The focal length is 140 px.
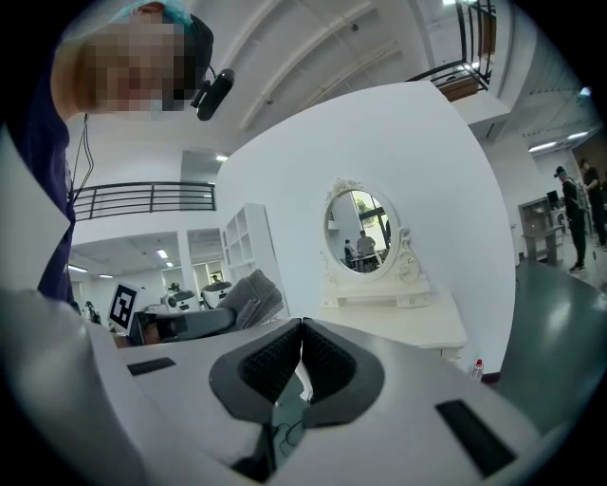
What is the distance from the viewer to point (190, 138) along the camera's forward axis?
116.56 inches

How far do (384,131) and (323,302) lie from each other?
1222 millimetres

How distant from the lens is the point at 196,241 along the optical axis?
332.6 centimetres

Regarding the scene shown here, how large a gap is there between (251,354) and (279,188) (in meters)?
1.53

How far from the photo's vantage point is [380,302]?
74.9 cm

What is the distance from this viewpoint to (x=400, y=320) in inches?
21.78

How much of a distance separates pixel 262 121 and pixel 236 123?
2.922 ft

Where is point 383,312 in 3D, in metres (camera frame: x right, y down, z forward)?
(0.435, 0.361, 0.678)

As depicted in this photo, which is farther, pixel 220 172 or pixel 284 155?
pixel 220 172

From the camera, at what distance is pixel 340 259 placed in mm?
1040

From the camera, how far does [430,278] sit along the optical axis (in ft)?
2.10

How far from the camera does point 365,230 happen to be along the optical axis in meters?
0.88

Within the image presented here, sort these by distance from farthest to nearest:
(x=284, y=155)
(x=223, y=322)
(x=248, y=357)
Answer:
(x=284, y=155)
(x=223, y=322)
(x=248, y=357)

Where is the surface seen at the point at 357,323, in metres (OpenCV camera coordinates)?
(0.281, 0.404, 0.674)

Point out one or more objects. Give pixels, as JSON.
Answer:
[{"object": "bottle", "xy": [477, 368]}]

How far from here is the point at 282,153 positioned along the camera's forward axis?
1.34m

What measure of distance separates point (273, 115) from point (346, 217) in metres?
5.18

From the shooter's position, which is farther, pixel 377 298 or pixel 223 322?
pixel 377 298
